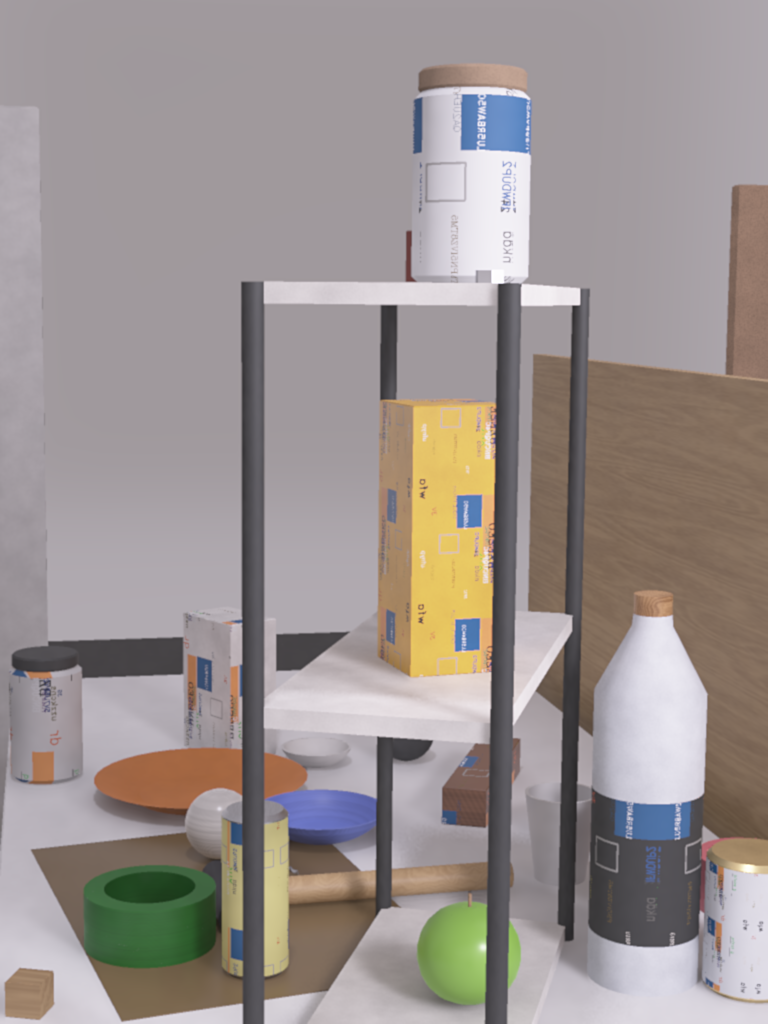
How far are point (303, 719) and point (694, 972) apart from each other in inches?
18.28

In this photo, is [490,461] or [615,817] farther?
[615,817]

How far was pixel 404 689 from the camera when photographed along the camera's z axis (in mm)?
1095

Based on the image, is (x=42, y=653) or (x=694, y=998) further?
(x=42, y=653)

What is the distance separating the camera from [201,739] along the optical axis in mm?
1966

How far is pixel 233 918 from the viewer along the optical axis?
51.26 inches

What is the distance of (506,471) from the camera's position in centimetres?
98.2

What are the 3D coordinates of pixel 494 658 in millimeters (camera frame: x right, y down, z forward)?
(67, 89, 999)

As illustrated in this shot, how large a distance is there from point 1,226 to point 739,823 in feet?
6.403

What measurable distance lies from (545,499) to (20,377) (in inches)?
48.02

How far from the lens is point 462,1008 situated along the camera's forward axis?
1230 mm

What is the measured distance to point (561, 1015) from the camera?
4.109ft

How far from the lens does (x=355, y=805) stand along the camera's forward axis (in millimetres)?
1706

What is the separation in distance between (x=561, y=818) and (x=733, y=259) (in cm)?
237.8

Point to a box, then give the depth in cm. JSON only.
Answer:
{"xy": [220, 678], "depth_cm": 192.5}

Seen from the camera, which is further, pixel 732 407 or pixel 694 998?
pixel 732 407

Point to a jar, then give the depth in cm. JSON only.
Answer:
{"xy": [471, 173], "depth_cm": 108.7}

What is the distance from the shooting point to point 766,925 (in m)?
1.265

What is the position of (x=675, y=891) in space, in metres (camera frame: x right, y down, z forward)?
(0.226, 0.294, 1.280)
